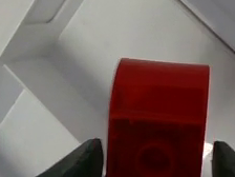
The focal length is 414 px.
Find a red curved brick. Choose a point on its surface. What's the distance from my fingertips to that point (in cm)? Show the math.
Where the fingertips would meet: pixel (156, 150), depth ≈ 14.9 cm
Red curved brick: pixel (158, 134), depth ≈ 13.0 cm
Forward = object depth − fingertip depth = 13.0 − 14.9 = -1.9 cm
Right of the fingertips ≈ 0.1 cm
Down from the fingertips ≈ -0.7 cm
Total distance = √(forward² + right² + down²) = √((-1.9)² + 0.1² + (-0.7)²) = 2.0 cm
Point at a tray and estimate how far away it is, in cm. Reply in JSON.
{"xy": [37, 18], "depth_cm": 19.4}
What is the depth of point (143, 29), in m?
0.202
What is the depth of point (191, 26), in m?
0.193
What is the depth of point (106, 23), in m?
0.208
